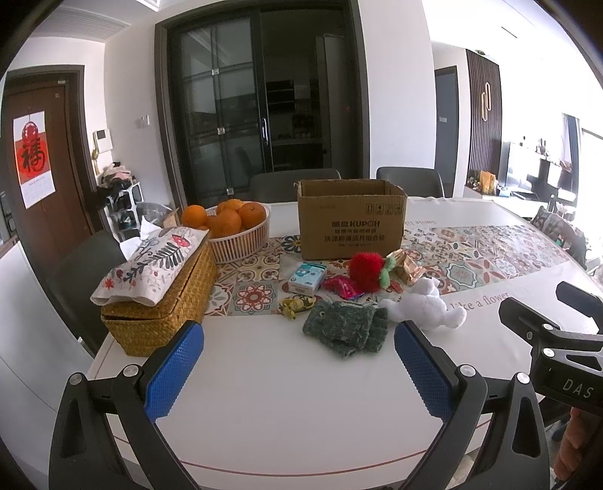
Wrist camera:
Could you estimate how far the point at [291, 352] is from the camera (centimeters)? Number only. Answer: 33
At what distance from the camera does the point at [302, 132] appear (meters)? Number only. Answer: 1.68
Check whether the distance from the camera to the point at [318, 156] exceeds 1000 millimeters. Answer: Yes.
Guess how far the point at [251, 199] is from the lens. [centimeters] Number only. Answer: 90
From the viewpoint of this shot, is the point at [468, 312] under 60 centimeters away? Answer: Yes.
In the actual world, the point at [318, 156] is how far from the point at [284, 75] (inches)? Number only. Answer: 30
